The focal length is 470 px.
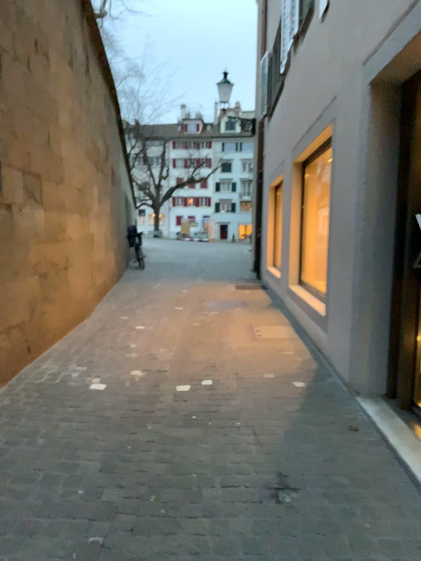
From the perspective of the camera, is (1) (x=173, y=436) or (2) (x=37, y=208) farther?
(2) (x=37, y=208)

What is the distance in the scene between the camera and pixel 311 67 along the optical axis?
4.65 meters

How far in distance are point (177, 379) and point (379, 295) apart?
5.35 ft

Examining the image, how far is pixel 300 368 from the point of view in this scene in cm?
385

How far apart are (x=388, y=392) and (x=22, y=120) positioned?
11.5 ft

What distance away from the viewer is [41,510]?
78.8 inches

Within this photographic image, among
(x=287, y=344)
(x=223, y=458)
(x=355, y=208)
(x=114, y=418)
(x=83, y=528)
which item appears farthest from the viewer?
(x=287, y=344)

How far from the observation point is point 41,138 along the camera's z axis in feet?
14.2

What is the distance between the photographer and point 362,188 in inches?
125

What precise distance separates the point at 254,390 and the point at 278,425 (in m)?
0.60

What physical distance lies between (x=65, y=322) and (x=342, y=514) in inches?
143

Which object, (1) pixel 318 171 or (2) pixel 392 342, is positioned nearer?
(2) pixel 392 342

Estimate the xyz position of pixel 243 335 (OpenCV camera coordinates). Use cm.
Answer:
(36, 64, 495)

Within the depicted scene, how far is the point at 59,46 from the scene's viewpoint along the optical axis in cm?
494

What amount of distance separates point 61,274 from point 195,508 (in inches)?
130

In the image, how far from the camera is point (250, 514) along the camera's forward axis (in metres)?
1.96

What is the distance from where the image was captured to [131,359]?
4.14 meters

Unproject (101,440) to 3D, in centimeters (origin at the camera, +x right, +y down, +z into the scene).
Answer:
(-61, 93, 263)

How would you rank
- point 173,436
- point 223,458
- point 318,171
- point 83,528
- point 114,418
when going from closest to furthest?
point 83,528
point 223,458
point 173,436
point 114,418
point 318,171

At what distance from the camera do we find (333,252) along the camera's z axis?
337 centimetres

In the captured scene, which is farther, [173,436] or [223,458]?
[173,436]

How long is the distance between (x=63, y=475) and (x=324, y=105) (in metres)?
3.40

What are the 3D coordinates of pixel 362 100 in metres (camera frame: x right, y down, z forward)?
(1.00, -1.14, 3.08)
